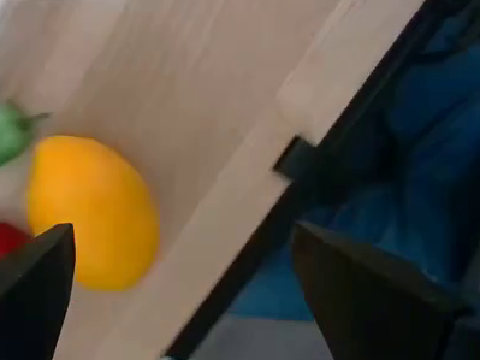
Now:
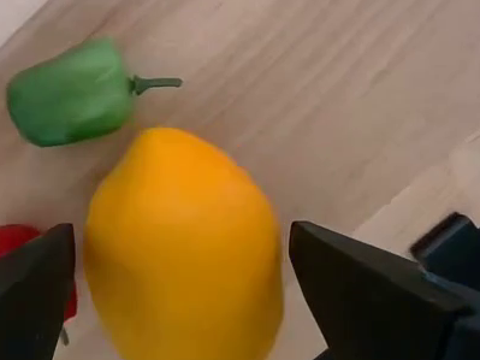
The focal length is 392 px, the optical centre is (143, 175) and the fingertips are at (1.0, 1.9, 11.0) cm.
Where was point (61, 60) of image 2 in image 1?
out of view
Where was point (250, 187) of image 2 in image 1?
[116, 159]
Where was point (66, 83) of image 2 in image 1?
out of view
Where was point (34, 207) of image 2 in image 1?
out of view
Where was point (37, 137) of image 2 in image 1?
out of view
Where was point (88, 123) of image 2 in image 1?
[0, 155]
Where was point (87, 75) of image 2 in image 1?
out of view
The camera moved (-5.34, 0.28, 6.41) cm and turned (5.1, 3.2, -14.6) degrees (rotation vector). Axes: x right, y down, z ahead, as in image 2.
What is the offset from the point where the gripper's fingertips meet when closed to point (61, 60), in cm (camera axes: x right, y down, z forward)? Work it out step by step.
Match in image 1: out of view, so can't triangulate
Depth ≈ 9.4 cm
Right of the camera = (x - centre x) × depth / focal length = (61 - 143) × 9.4 / 392 = -2.0 cm
Down from the camera = (y - centre y) × depth / focal length = (60 - 175) × 9.4 / 392 = -2.8 cm
From the fingertips = (right, down, depth) - fingertips = (-2.0, -2.8, 9.4) - (1.0, 1.9, 11.0) = (-3.0, -4.7, -1.6) cm
Between the fingers? no
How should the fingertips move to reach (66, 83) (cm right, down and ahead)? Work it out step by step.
Match in image 1: out of view, so can't triangulate
Depth ≈ 9.4 cm
Right of the camera = (x - centre x) × depth / focal length = (66 - 143) × 9.4 / 392 = -1.8 cm
Down from the camera = (y - centre y) × depth / focal length = (83 - 175) × 9.4 / 392 = -2.2 cm
From the fingertips = (right, down, depth) - fingertips = (-1.8, -2.2, 9.4) - (1.0, 1.9, 11.0) = (-2.8, -4.1, -1.6) cm
Between the fingers? no
